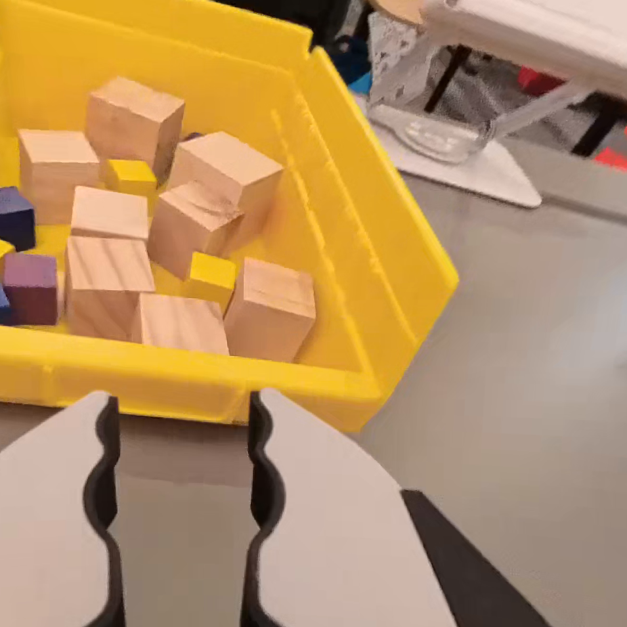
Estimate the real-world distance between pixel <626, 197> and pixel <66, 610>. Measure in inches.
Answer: 32.5 inches
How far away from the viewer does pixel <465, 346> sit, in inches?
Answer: 15.4 inches
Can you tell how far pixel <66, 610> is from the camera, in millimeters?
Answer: 58 millimeters
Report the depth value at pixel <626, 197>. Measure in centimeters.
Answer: 77.5 centimeters
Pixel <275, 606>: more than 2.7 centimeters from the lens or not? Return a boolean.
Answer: true
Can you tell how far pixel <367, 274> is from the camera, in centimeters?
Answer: 26.6 centimeters
